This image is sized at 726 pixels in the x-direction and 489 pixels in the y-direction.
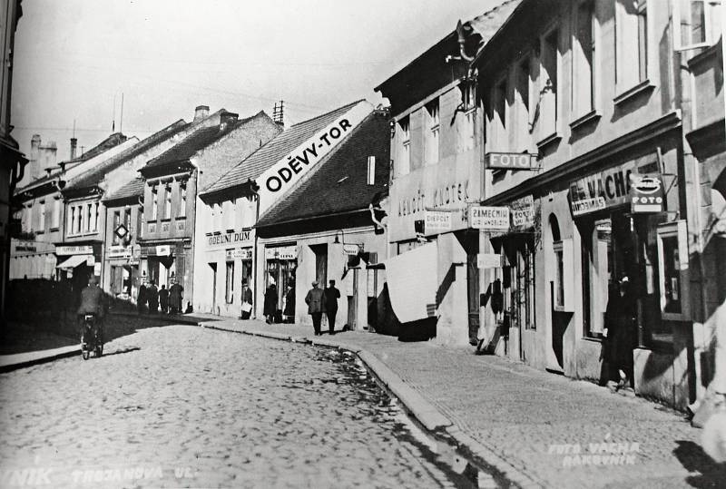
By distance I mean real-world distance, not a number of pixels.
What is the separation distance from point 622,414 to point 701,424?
3.47 ft

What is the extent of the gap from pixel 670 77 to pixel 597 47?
2.14 metres

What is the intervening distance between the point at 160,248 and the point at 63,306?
27.1 feet

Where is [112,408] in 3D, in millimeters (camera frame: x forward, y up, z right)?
(8352, -1739, -2656)

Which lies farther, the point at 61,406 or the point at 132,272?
the point at 132,272

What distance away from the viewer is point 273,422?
8016mm

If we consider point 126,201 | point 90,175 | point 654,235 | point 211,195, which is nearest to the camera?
point 654,235

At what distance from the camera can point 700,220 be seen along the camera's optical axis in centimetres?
803

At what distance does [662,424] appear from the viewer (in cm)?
771

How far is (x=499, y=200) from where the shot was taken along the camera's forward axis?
15430mm

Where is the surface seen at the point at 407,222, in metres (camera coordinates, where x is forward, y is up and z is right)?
(20.84, 0.58, 1.19)

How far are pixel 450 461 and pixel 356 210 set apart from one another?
17.7 meters

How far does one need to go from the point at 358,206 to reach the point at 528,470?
18.4m

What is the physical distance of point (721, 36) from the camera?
7.53m

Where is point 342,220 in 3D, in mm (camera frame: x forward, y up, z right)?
(25297, 756, -655)

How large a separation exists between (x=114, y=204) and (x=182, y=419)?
1348 centimetres

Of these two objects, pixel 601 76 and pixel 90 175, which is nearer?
pixel 601 76

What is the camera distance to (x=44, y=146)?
751 centimetres

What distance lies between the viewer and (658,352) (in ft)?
29.9

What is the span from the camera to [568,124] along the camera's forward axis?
11648 millimetres

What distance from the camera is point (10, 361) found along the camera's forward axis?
314 inches

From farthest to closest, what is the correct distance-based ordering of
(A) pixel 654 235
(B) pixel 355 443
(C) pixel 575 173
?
(C) pixel 575 173
(A) pixel 654 235
(B) pixel 355 443

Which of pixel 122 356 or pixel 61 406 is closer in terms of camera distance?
pixel 61 406
